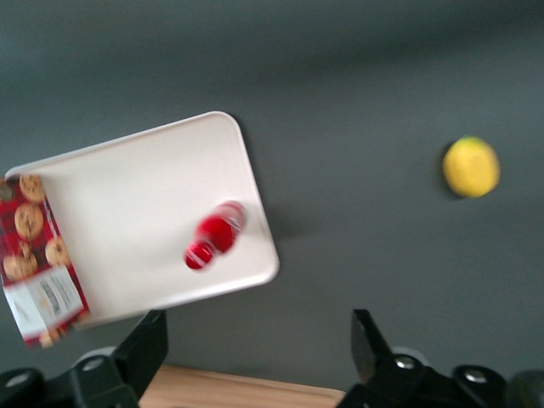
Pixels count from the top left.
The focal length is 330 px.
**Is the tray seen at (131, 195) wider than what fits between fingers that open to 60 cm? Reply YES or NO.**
NO

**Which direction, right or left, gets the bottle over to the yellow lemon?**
right

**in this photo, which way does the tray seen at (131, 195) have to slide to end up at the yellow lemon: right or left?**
right

